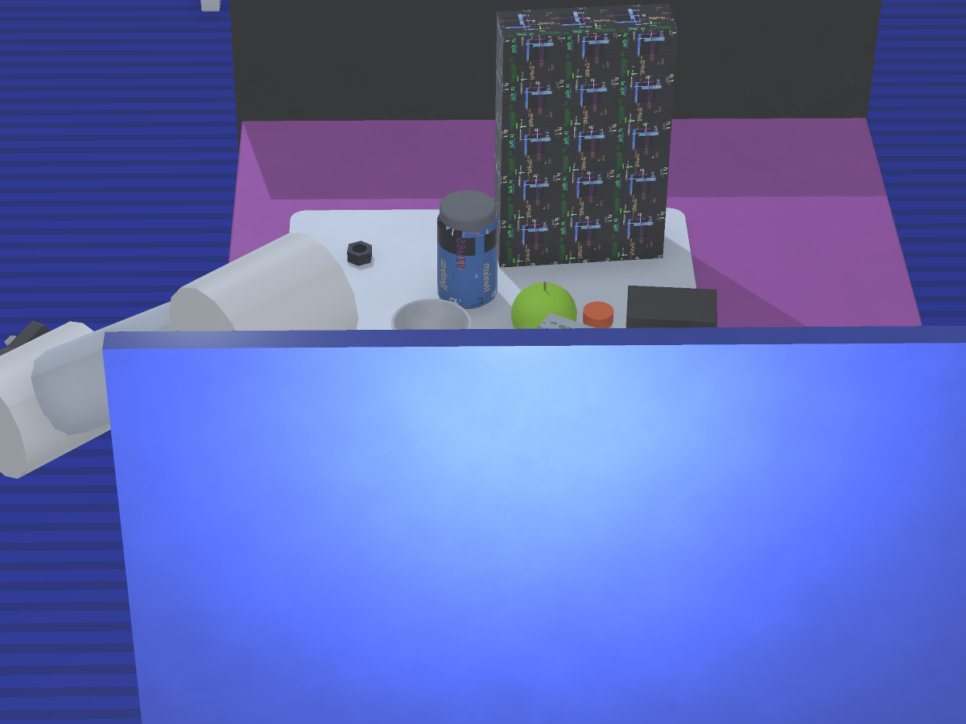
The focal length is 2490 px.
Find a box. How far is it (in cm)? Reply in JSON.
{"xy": [583, 133], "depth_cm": 263.7}
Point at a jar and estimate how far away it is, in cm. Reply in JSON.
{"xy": [467, 248], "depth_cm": 261.7}
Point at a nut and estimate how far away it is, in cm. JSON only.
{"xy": [359, 253], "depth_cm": 272.8}
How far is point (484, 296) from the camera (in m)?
2.661
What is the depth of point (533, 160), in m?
2.651
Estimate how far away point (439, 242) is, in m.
2.636
